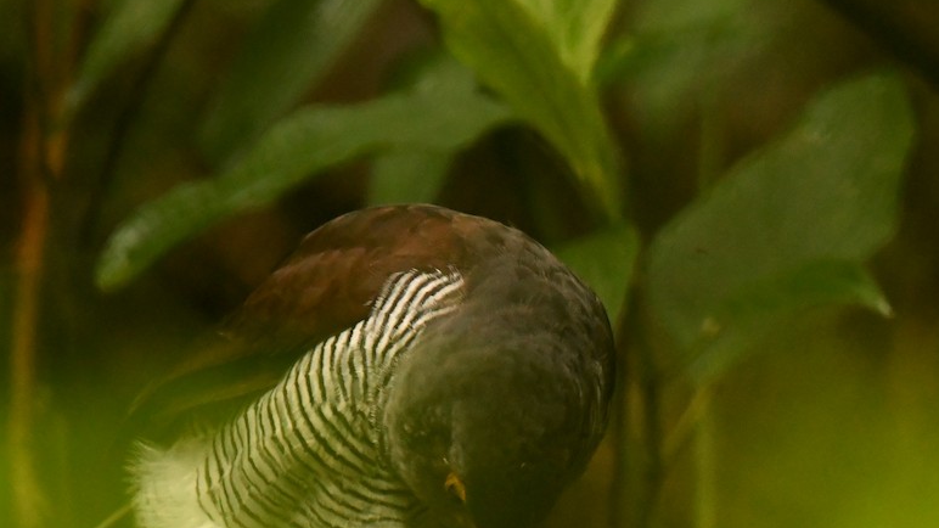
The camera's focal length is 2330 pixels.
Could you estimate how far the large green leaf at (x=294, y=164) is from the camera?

About 85.9 cm

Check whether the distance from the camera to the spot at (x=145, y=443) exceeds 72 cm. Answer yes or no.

Yes

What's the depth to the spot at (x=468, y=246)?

About 84.2 cm

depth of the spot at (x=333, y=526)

About 89.0 cm

